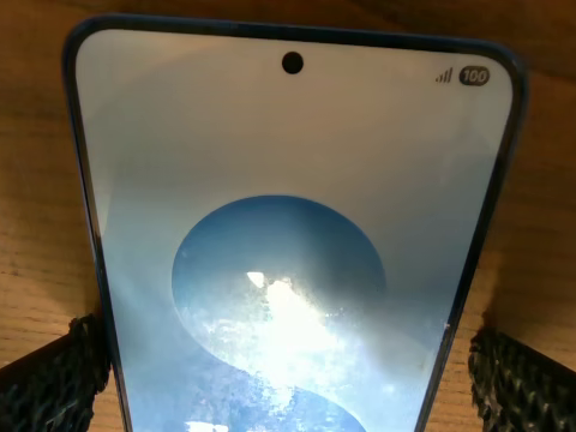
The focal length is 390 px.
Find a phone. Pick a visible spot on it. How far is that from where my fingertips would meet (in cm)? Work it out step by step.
Where the fingertips would meet: at (285, 354), depth ≈ 9.5 cm
Phone: at (293, 149), depth ≈ 6.7 cm
Ahead = object depth - fingertip depth = 6.7 - 9.5 = -2.8 cm
Right of the fingertips ≈ 0.2 cm
Down from the fingertips ≈ -4.5 cm
Distance = sqrt(ahead^2 + right^2 + down^2) = sqrt((-2.8)^2 + 0.2^2 + (-4.5)^2) = 5.3 cm
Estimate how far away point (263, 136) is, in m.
0.066
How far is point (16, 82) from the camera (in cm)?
7.2
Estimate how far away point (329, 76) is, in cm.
6.2
